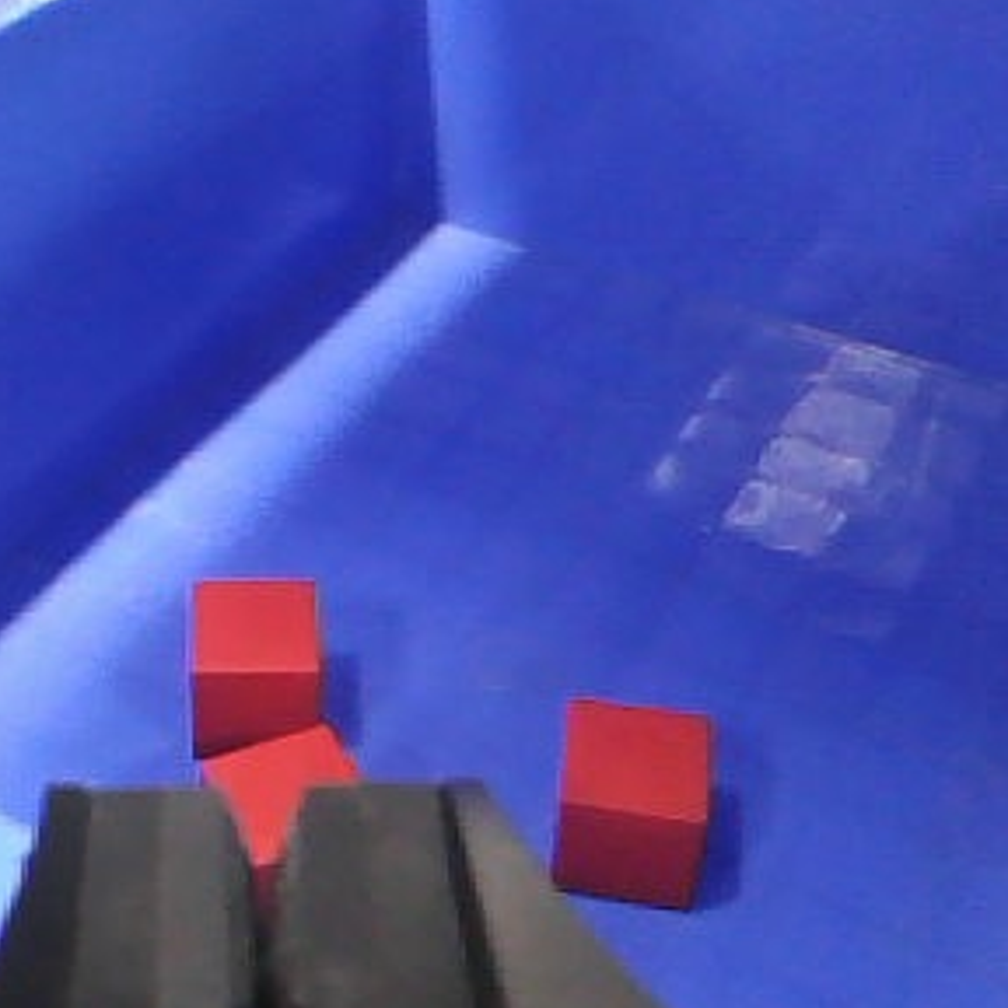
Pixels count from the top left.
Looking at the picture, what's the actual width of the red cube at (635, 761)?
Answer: 36 millimetres
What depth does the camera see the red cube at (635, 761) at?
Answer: 428 millimetres
